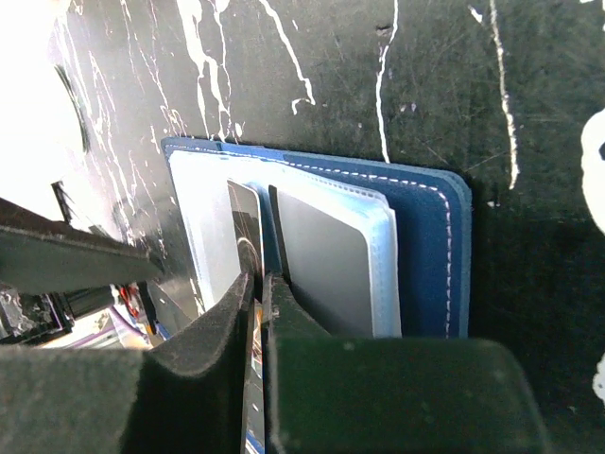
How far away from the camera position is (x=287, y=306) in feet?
0.34

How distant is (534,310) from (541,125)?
0.04m

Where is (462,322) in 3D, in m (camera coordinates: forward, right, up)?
(0.091, 0.035, -0.021)

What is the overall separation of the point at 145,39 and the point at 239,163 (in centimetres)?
8.7

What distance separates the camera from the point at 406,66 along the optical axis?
85 millimetres

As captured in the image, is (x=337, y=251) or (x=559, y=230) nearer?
(x=559, y=230)

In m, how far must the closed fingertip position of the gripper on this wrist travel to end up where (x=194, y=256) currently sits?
0.08

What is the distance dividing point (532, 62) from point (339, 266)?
0.06 meters

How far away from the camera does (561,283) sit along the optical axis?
7.6 cm

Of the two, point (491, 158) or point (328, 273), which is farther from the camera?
point (328, 273)

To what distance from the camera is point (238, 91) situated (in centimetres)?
13.6

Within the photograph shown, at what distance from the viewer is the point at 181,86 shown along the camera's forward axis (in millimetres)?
168

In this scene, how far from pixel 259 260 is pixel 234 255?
0.02 meters

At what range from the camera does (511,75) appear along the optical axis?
70 millimetres

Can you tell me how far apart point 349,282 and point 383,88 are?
48mm

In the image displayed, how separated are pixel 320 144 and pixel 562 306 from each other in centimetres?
6.7

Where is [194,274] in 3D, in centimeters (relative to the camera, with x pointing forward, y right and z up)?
(24.5, -6.6, -2.9)

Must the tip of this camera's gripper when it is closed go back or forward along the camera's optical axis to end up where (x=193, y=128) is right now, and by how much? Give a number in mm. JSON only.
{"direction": "forward", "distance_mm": 25}

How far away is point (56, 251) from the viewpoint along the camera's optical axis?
0.494ft

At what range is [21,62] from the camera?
1.704ft

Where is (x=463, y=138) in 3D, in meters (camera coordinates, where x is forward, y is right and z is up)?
(0.080, 0.031, 0.017)

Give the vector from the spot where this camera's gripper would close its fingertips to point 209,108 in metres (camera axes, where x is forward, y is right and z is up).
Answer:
(0.008, -0.020, 0.065)

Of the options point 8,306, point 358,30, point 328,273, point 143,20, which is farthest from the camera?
point 8,306

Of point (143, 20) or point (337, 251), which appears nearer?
point (337, 251)

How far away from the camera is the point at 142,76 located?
19.8 cm

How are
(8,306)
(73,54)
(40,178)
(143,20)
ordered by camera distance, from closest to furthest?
(143,20), (73,54), (8,306), (40,178)

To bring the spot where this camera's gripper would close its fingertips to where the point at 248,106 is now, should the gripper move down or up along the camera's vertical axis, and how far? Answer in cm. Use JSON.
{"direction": "up", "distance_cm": 5.9}
